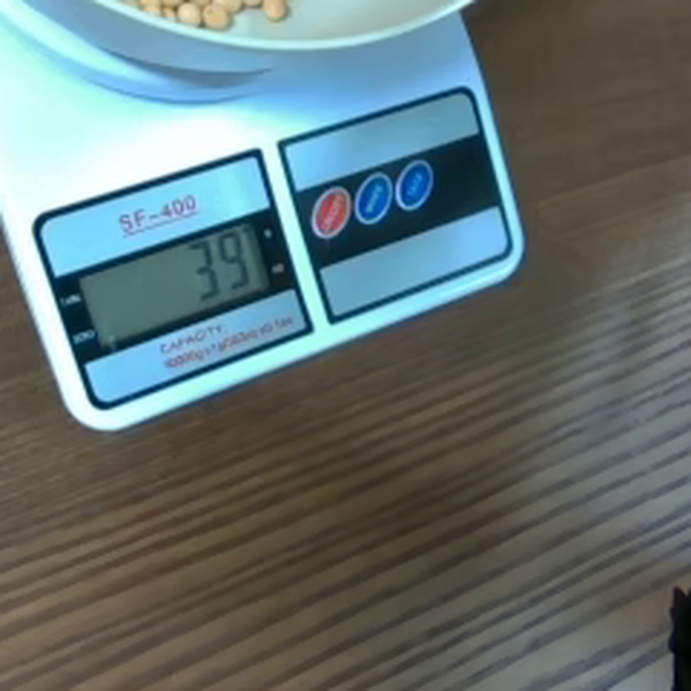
**Would shoving the display leftward bring it closer to the middle of the picture?**
No.

**Turning the image 90 degrees clockwise, in which half would the display land, top or bottom?**
Top.

